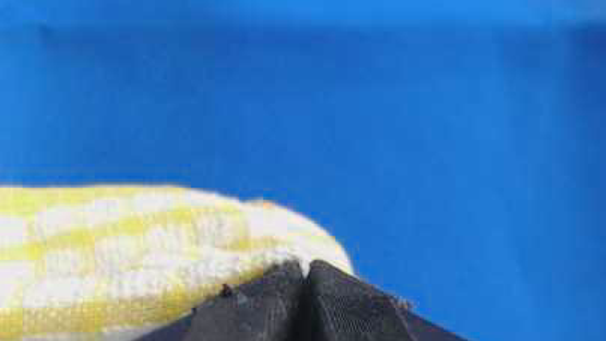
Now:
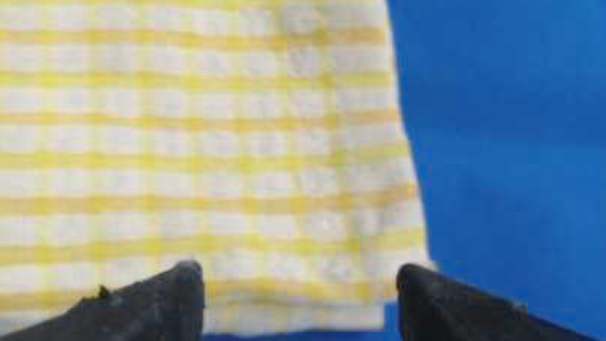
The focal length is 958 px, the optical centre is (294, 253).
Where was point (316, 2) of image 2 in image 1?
hidden
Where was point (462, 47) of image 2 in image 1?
out of view
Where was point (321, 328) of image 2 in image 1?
out of view
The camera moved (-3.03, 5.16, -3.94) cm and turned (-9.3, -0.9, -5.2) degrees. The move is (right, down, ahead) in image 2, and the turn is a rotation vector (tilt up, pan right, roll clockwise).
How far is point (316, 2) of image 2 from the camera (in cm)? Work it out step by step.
Match in image 1: hidden, so can't triangulate
Depth by eye ≈ 28.6 cm
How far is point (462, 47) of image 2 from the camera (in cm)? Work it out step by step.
Match in image 1: out of view, so can't triangulate
Depth by eye ≈ 30.2 cm
